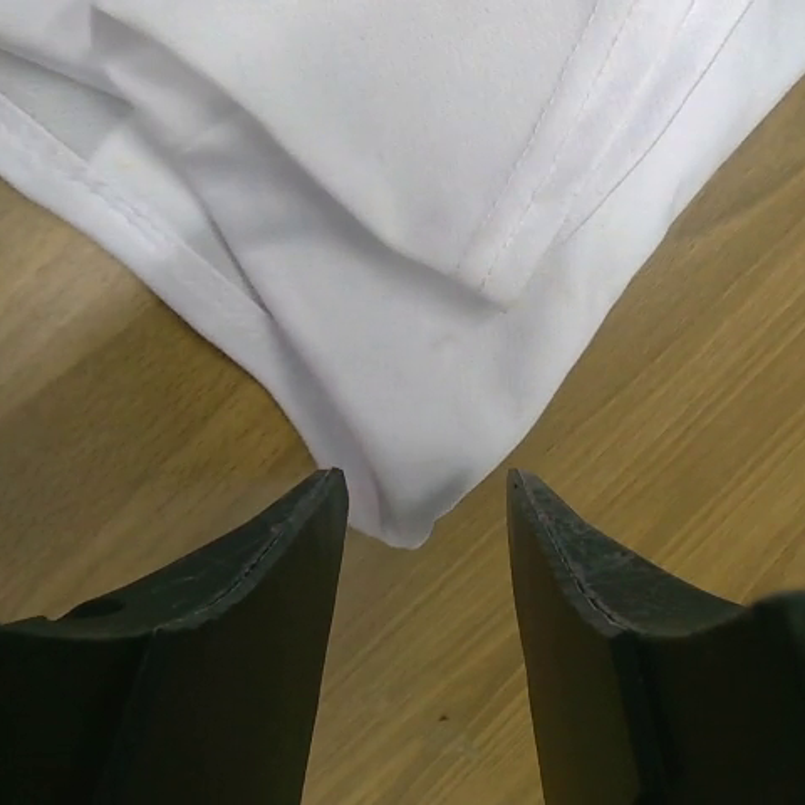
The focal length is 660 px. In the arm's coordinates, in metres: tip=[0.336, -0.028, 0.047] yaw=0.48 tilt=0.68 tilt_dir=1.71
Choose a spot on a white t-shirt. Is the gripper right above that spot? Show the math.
White t-shirt: pixel (413, 252)
Spot straight below the gripper: (408, 456)
Error right in the image ≈ 0.002 m
Error up in the image ≈ 0.051 m
Image right, in the arm's axes = (cos(yaw), sin(yaw)) = (cos(0.48), sin(0.48)) = (0.887, 0.462)
Image up, in the arm's axes = (-sin(yaw), cos(yaw)) = (-0.462, 0.887)
Move = error right * image right + error up * image up = 0.002 * (0.887, 0.462) + 0.051 * (-0.462, 0.887) = (-0.022, 0.046) m
Goal = tip + move = (0.336, -0.028) + (-0.022, 0.046) = (0.314, 0.018) m
Distance to move = sqrt((-0.022)^2 + 0.046^2) = 0.051 m
Lined up (within 0.02 m)? 0.051 >= 0.02, so no
